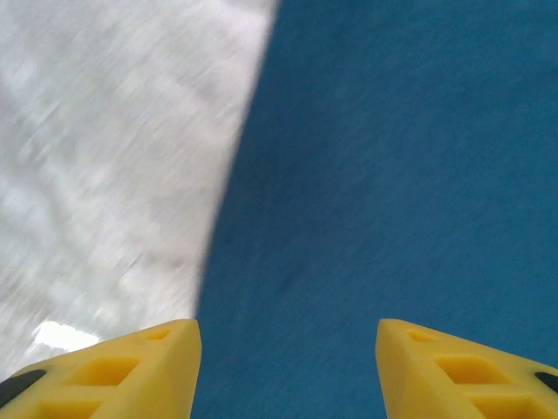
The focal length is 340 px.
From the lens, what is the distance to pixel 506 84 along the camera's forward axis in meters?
0.202

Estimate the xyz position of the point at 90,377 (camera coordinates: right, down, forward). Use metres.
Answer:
(-0.039, 0.034, 0.068)

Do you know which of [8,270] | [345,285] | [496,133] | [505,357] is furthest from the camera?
[496,133]

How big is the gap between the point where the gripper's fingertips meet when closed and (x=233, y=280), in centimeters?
7.4

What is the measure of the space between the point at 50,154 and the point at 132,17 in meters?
0.070

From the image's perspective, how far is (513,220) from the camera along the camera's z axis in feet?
0.666

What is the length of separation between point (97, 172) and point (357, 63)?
0.448ft

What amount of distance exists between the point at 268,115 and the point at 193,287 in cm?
8.9

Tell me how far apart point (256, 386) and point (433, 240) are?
4.75 inches

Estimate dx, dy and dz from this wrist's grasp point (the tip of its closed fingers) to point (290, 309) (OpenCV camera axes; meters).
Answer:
(0.002, 0.014, 0.076)

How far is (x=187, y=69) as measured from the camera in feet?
0.513

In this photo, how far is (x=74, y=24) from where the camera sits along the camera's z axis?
0.144m

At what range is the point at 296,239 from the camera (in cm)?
16.9

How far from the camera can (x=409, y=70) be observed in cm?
18.5

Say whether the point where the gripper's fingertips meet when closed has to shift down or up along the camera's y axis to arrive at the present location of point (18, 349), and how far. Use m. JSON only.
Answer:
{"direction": "down", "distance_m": 0.023}

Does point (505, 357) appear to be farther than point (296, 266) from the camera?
No

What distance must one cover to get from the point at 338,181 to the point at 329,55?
64mm

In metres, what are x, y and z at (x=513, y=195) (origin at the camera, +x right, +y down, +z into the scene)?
(0.139, -0.009, 0.203)

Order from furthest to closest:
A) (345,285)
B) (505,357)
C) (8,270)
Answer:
(345,285), (8,270), (505,357)

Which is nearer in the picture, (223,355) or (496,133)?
(223,355)

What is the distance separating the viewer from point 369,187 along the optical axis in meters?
0.180

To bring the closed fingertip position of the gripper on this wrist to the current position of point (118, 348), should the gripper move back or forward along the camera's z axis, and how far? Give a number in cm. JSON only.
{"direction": "back", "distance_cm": 2.0}

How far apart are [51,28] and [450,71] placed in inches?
7.80

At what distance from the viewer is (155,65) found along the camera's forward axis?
153 millimetres

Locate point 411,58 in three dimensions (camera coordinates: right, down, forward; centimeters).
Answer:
(7.0, -8.2, 18.5)

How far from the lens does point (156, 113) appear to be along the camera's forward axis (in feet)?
0.503

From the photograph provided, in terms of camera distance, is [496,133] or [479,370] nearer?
[479,370]
